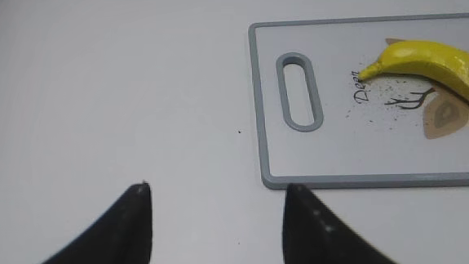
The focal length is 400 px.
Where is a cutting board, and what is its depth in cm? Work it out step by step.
Position in the image: (334, 130)
Opposite edges: (255, 107), (452, 100)
Size in pixels = √((452 - 255)² + (107 - 100)²) = 197 px
Physical size ≈ 20.0 cm
Depth = focal length · physical size / size in pixels = 400 · 20.0 / 197 = 40.6 cm
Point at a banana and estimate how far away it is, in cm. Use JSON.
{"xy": [439, 62], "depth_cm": 40.9}
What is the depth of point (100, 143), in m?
0.409
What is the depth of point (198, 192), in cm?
36.9
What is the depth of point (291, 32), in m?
0.492
